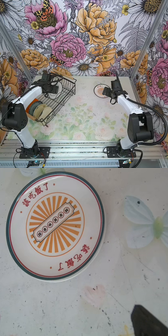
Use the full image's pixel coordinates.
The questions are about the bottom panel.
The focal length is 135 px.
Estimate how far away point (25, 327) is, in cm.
23.7
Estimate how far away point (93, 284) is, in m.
0.219
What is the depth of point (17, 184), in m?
0.303
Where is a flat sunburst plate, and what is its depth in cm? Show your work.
Pixel: (56, 226)
Endpoints: (51, 281), (59, 171)
Apparent size = √((59 - 51)² + (281 - 171)²) = 110 px
Actual size ≈ 18.1 cm
Depth = focal length × actual size / apparent size = 135 × 18.1 / 110 = 22.2 cm
